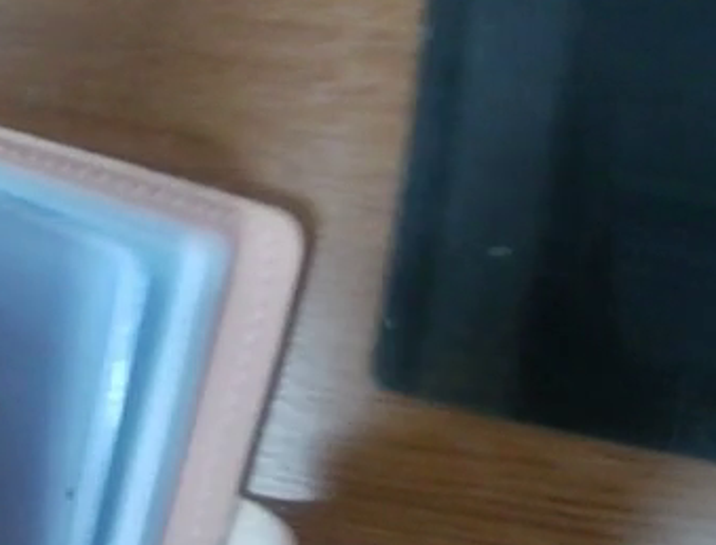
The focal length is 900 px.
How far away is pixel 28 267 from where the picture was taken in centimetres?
10.3

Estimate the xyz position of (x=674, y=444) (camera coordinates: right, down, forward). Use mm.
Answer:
(43, 22, 111)

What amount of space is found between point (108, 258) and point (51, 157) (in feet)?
0.08

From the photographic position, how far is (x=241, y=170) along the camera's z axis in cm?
11.7

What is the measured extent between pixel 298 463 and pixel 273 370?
0.01 m

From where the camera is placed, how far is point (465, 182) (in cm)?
11.1

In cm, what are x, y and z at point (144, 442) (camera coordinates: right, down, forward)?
(-2.6, 2.1, 10.6)

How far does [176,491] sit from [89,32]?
0.06 meters

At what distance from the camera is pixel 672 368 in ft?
0.36

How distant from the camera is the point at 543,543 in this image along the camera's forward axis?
0.381ft

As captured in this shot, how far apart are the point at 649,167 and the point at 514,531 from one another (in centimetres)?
5.1

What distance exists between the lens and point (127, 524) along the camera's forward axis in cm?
10.8

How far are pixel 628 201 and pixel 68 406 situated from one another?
0.244ft

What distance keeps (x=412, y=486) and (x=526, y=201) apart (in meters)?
0.04

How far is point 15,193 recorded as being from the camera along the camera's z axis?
104 millimetres

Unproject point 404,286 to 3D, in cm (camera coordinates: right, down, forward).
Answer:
(0.6, 0.2, 11.5)

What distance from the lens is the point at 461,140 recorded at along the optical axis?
11.1cm

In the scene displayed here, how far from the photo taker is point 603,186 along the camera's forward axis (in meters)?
0.11
